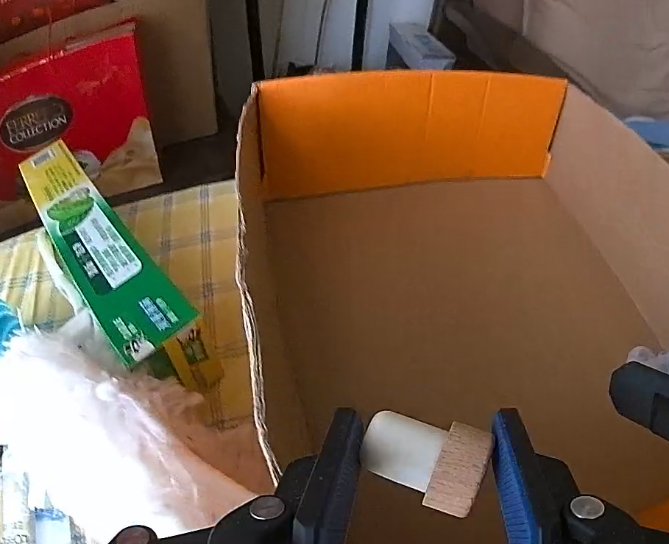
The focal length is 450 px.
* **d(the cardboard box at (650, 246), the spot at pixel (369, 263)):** 19.2 cm.
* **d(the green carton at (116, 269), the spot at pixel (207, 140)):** 55.4 cm.
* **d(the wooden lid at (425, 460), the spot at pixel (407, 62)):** 95.3 cm.
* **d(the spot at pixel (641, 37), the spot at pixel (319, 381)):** 98.2 cm.
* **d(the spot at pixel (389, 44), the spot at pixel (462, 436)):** 110.4 cm.
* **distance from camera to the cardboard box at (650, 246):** 25.3 cm.
